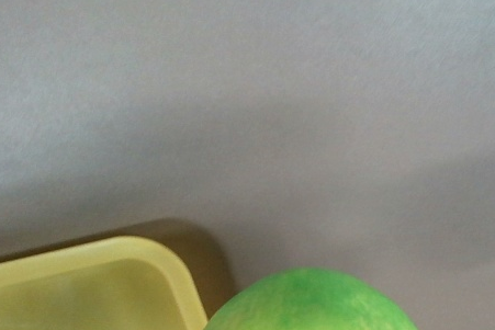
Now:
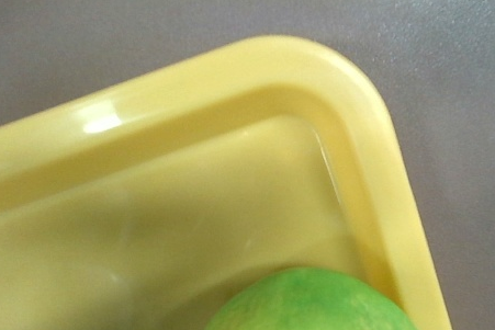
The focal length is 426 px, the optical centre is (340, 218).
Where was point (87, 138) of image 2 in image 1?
[30, 274]
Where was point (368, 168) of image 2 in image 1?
[177, 297]
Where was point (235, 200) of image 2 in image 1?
[117, 294]
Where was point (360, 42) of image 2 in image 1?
[190, 217]
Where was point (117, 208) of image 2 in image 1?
[48, 294]
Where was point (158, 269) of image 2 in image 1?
[71, 326]
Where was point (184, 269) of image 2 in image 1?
[87, 327]
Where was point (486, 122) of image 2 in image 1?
[263, 262]
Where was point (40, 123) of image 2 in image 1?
[5, 266]
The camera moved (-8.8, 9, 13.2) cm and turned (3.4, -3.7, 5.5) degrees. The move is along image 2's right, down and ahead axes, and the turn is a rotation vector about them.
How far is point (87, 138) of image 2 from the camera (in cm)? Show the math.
Match in image 1: (30, 274)
Lens distortion: small
Corrected for the turn = (30, 274) rotated by (-3.4, 3.7, -5.5) degrees = (75, 324)
Shift in y = 324 − 138 = 186 px
Pixels from centre = 324 − 218 = 106 px
Depth = (focal length × move down − pixels from centre × move ahead) / shift = (426 × 9 − 106 × 13.2) / 186 = (3834 − 1399.2) / 186 = 2434.8 / 186 = 13.1 cm
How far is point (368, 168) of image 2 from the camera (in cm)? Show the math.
Match in image 1: (177, 297)
Lens distortion: small
Corrected for the turn = (177, 297) rotated by (-3.4, 3.7, -5.5) degrees = (215, 335)
Shift in y = 335 − 168 = 167 px
Pixels from centre = 335 − 218 = 117 px
Depth = (focal length × move down − pixels from centre × move ahead) / shift = (426 × 9 − 117 × 13.2) / 167 = (3834 − 1544.4) / 167 = 2289.6 / 167 = 13.7 cm
